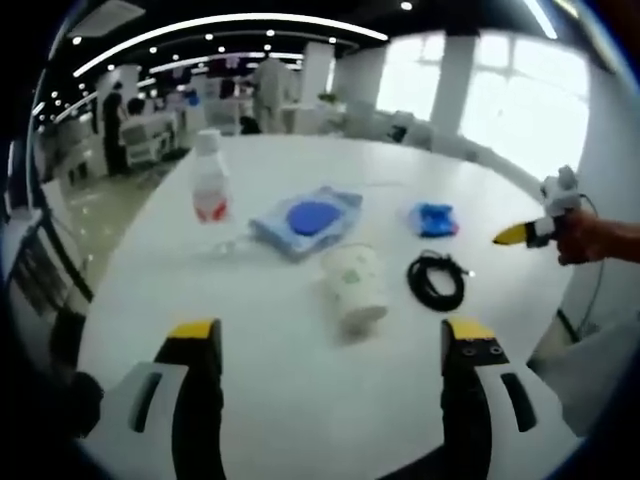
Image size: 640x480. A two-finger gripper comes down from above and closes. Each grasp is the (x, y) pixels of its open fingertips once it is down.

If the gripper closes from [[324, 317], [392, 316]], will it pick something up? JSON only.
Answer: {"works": true}

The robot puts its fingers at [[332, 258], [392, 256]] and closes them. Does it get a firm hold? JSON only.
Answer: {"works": false, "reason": "slips"}

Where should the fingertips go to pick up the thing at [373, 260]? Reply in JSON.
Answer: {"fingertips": [[319, 288], [386, 287]]}

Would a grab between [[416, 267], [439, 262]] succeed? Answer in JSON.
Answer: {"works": false, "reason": "too_narrow"}

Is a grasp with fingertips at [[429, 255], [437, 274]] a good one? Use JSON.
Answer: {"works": true}

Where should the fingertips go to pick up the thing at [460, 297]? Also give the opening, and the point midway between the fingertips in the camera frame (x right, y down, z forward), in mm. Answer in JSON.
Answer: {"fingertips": [[421, 253], [436, 277]], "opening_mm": 59, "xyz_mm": [170, 51, 330]}

